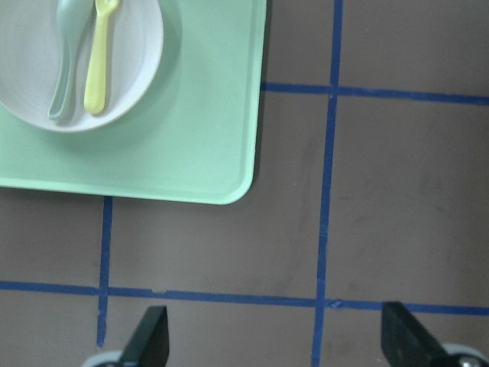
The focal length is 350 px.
The spoon at (73, 13) lies to the gripper's left.
For the fingers to line up with the plate at (29, 40), the hand should shift 25.0 cm to the left.
The spoon at (73, 13) is at a depth of 37.3 cm.
For the fingertips to be even with the plate at (29, 40), the arm must advance 24.2 cm.
